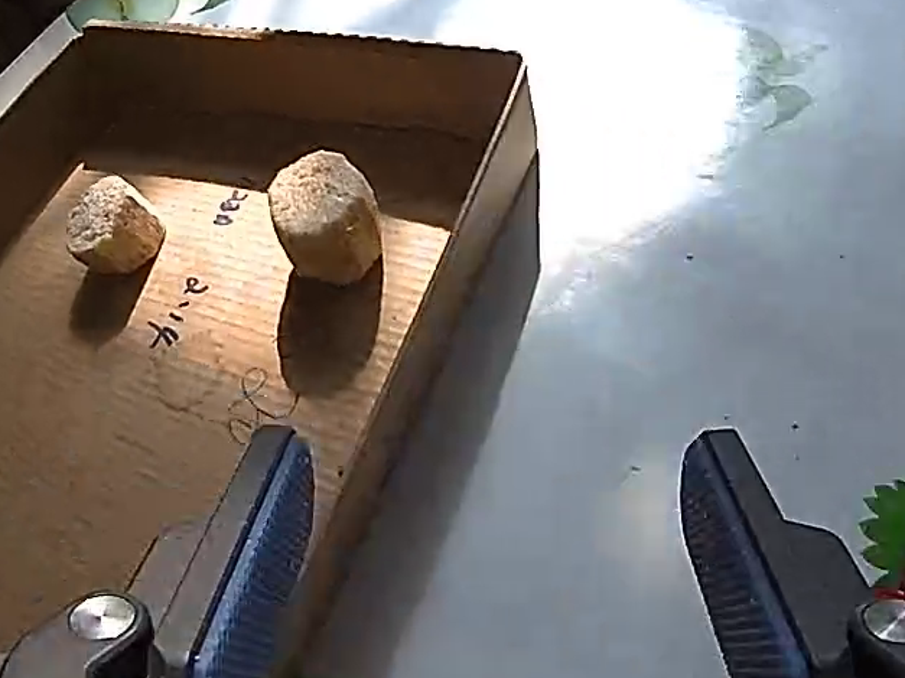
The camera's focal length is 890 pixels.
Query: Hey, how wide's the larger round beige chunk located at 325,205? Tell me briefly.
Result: The larger round beige chunk located at 325,205: about 3.0 centimeters.
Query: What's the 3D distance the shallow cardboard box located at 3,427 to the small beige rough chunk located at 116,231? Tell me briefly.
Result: 7.8 centimeters
